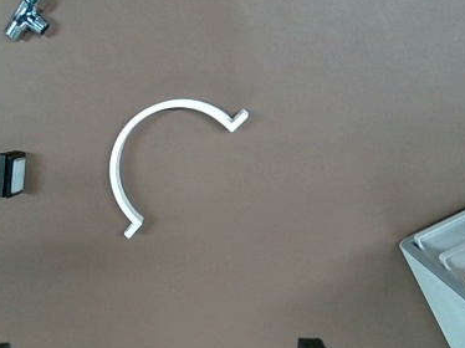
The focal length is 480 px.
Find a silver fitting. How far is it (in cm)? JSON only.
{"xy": [27, 19], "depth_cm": 52.0}
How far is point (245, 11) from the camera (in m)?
0.527
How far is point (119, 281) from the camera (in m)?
0.590
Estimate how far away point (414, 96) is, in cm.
54.0
